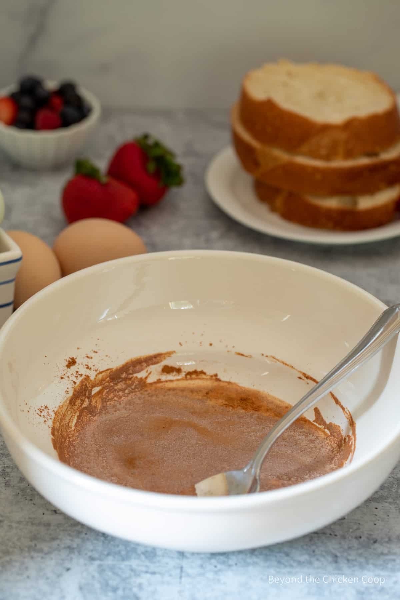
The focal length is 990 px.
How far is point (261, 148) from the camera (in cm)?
66.0
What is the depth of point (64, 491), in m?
0.405
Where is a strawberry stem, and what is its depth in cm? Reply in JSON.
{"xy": [161, 161], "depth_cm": 67.4}
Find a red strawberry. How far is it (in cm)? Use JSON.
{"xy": [97, 195], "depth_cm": 63.7}
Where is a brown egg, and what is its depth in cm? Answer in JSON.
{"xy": [95, 244], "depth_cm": 56.7}
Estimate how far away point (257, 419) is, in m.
0.487
